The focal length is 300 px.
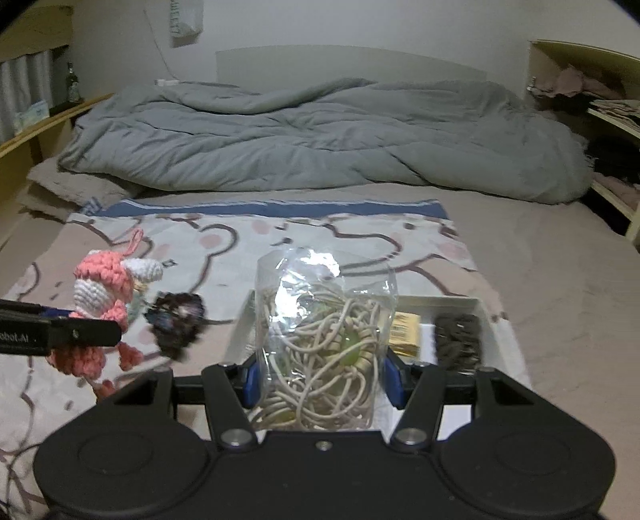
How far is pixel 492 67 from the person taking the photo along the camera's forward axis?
93.0 centimetres

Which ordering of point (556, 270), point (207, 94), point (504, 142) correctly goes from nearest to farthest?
point (556, 270), point (504, 142), point (207, 94)

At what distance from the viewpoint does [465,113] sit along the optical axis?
868mm

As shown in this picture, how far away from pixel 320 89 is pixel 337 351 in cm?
108.6

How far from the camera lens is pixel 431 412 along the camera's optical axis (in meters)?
0.07

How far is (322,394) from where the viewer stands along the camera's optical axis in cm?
11.4

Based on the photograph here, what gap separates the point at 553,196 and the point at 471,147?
12.59 inches

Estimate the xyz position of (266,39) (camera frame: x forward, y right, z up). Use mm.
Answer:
(907, -247, 972)

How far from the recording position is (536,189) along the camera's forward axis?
72.8cm

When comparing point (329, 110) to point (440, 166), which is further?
point (329, 110)

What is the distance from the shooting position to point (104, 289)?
164 millimetres

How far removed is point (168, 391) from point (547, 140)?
3.747ft

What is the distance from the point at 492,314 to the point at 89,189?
101.1cm

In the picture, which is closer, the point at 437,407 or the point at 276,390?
the point at 437,407

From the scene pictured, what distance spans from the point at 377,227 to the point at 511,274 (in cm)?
28.6

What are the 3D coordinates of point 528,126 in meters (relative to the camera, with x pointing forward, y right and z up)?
(0.781, 0.718, 0.545)

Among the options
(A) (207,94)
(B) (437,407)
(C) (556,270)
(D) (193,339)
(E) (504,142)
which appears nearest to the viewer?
(B) (437,407)

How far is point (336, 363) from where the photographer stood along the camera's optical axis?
119mm

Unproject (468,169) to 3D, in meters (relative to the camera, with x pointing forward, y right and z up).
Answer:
(0.741, 0.402, 0.311)

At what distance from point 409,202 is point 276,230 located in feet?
1.11

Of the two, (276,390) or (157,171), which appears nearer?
(276,390)

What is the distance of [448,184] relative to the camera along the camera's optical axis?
0.76 meters

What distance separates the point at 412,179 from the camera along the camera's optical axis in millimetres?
771
